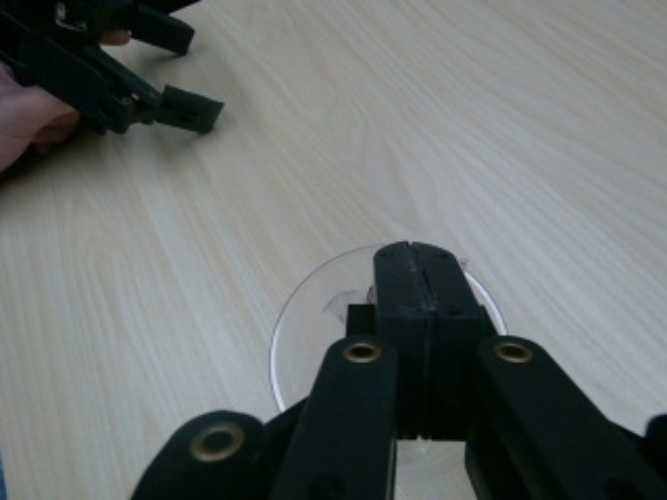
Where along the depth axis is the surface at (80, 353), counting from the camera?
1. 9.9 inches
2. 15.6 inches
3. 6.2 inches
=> 1.
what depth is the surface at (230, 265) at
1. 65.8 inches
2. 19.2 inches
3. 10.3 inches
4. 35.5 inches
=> 3.
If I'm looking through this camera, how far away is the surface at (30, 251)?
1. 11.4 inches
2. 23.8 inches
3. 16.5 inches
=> 1.
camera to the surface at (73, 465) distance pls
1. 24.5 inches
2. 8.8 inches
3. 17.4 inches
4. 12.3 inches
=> 2.
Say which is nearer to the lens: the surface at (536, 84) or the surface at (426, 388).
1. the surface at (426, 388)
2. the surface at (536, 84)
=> 1.
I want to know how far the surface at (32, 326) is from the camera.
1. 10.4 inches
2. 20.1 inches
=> 1.
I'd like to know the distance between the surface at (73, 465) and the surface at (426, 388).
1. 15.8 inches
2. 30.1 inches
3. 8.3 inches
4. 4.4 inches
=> 3.
